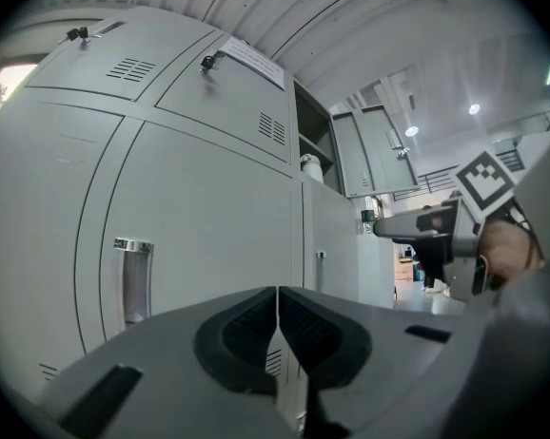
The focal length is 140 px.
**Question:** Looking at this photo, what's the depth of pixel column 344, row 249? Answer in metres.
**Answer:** Somewhere near 0.381 m.

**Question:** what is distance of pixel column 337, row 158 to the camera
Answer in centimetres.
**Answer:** Approximately 52.4 cm.

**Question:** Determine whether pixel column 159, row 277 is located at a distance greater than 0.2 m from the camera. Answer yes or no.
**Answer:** No.

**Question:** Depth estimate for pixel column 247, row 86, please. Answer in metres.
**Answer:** Looks like 0.250 m.

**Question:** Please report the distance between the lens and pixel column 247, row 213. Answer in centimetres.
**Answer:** About 20.8 cm.

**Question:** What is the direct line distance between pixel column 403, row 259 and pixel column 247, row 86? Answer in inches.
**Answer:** About 179.0 in, straight-line.

